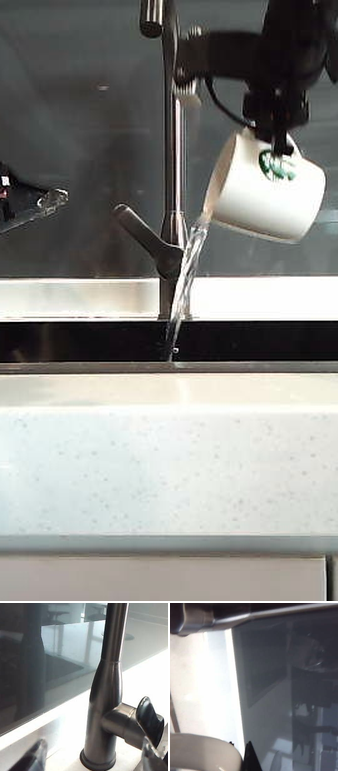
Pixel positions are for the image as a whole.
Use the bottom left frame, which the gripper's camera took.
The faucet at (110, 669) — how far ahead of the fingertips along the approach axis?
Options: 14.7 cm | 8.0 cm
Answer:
14.7 cm
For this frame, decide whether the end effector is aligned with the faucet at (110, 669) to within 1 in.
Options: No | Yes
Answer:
No
